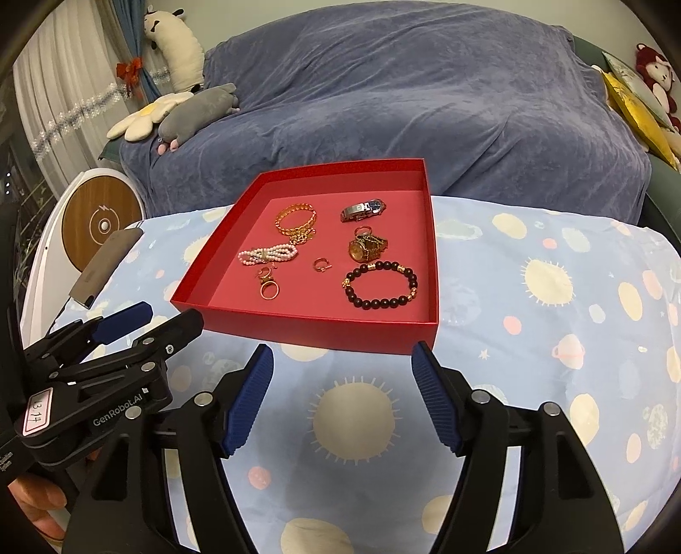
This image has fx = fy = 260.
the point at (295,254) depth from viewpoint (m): 0.288
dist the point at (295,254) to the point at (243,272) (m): 0.067
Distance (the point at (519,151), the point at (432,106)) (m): 0.281
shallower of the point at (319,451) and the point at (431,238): point at (319,451)
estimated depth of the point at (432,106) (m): 0.609
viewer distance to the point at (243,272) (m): 0.293
